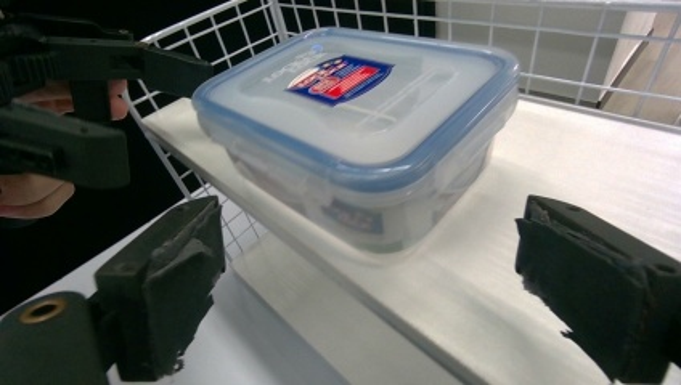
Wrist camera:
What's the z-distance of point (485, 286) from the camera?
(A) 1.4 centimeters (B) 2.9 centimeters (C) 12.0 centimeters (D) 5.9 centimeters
(C)
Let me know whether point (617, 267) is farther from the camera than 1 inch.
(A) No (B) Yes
(B)
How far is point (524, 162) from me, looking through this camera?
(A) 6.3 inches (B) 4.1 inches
(A)
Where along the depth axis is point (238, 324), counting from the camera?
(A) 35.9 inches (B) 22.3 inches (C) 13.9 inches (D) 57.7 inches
(C)
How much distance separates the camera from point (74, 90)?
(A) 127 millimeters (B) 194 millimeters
(B)
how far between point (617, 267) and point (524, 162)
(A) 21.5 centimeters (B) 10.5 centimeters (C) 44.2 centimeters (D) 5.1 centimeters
(B)
